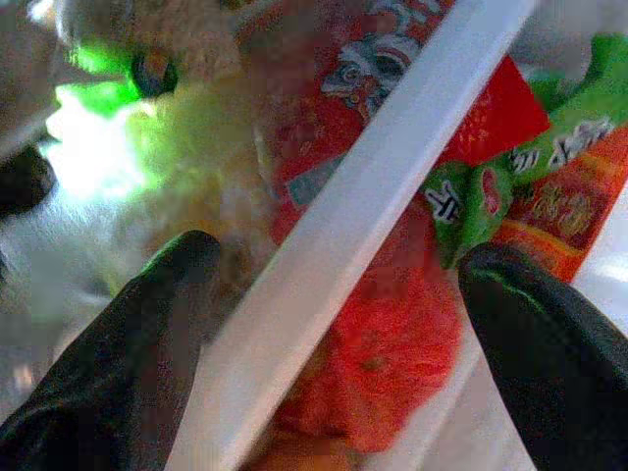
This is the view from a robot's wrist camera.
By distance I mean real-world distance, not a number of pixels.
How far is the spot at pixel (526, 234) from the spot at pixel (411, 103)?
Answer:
about 0.163 meters
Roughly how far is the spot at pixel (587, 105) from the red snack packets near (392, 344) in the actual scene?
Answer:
about 0.168 meters
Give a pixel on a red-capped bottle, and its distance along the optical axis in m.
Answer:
I can't find the red-capped bottle in this picture.
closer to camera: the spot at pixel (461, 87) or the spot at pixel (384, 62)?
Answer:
the spot at pixel (461, 87)
